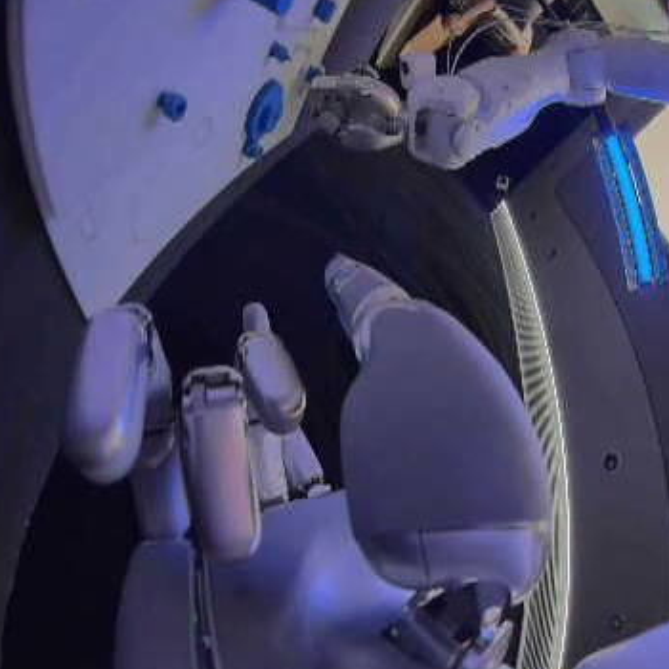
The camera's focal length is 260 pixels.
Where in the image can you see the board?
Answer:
<132, 117>
